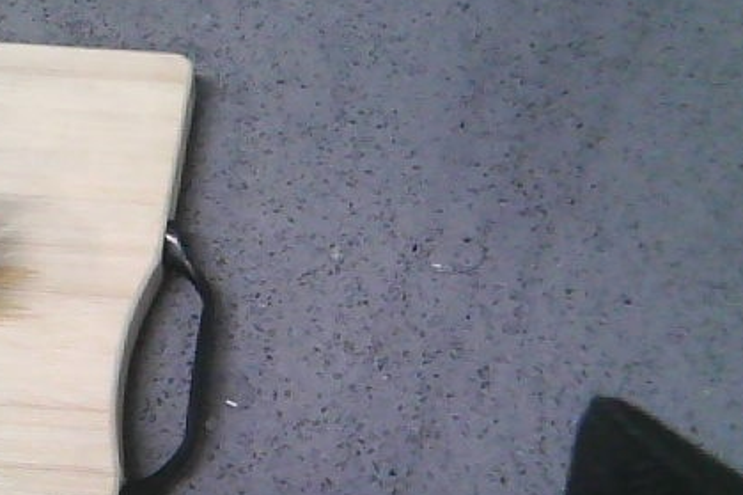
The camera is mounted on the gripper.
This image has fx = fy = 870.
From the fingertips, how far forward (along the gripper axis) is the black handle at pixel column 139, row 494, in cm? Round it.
~12 centimeters
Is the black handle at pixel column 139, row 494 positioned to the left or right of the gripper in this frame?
left
